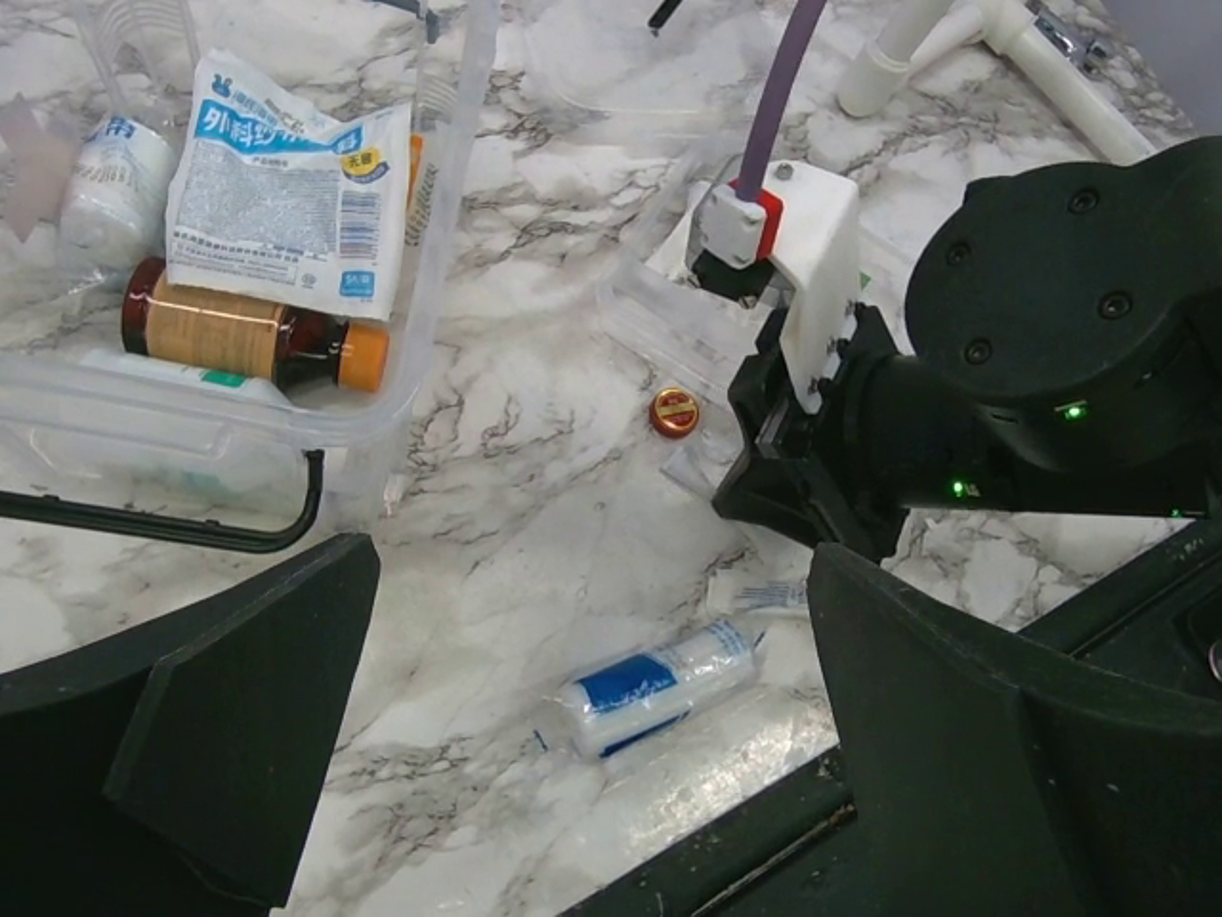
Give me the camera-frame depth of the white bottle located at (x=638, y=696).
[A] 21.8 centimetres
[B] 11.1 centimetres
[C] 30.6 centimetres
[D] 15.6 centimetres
C
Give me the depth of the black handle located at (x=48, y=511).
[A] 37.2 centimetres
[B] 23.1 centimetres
B
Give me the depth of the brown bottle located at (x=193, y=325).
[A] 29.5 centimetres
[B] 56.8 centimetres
A
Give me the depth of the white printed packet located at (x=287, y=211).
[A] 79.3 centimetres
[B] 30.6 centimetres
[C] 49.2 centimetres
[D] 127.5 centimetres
B
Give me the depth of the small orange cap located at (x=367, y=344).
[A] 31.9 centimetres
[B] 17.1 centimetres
A
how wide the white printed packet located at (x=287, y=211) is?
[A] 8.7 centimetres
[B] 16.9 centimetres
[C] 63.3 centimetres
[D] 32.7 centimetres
A
